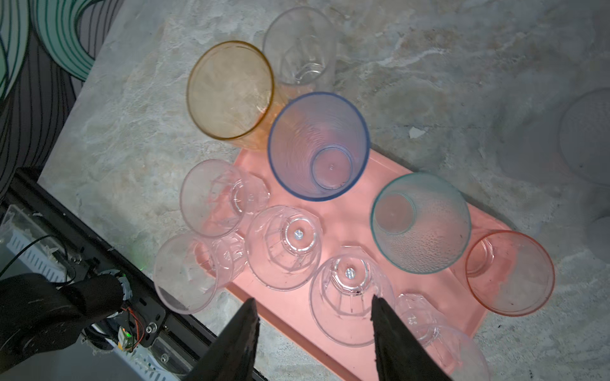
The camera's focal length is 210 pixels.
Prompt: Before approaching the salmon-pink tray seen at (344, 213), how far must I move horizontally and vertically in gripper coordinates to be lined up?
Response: Right: 1.8 inches and down: 3.1 inches

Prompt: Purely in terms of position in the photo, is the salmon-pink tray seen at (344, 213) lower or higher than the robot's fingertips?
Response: Higher

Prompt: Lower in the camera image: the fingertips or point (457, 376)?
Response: Point (457, 376)

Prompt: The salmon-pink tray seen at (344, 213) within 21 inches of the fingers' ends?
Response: Yes

